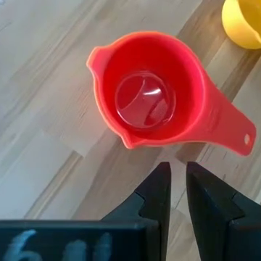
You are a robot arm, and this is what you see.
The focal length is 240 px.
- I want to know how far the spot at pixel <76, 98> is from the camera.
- 215 mm
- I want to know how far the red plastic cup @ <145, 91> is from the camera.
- 215 mm
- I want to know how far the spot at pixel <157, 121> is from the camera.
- 216 mm
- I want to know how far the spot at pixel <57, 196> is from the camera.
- 207 mm
